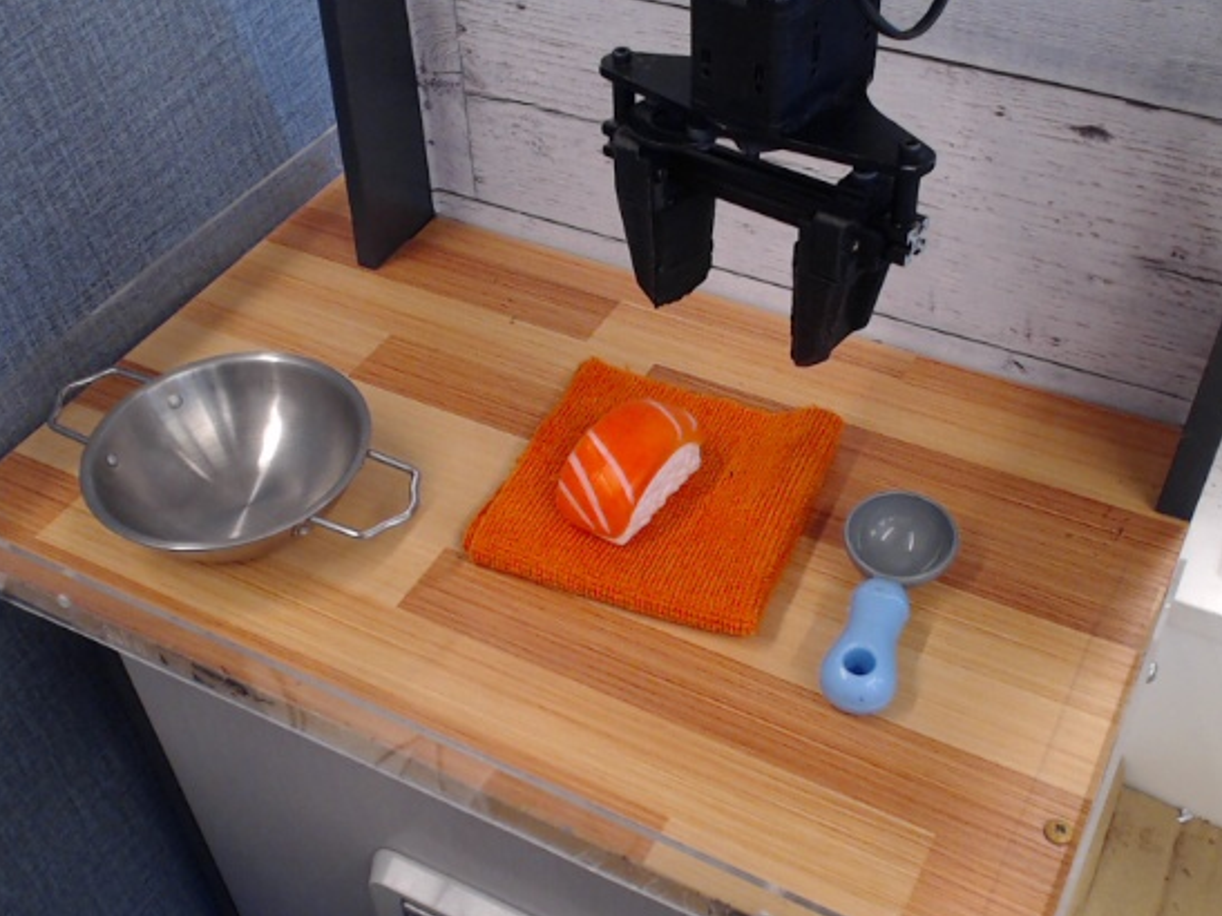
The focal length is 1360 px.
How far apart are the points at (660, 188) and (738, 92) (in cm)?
4.6
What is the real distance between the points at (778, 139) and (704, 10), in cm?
3.6
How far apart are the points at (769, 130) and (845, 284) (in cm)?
4.4
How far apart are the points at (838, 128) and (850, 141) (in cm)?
0.7
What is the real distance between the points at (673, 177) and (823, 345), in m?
0.065
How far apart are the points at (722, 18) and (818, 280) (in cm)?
6.9
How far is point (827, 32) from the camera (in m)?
0.339
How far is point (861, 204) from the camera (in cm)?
34.3
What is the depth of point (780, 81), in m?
0.333
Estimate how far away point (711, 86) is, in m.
0.346
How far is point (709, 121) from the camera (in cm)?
35.1
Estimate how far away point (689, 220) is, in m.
0.399
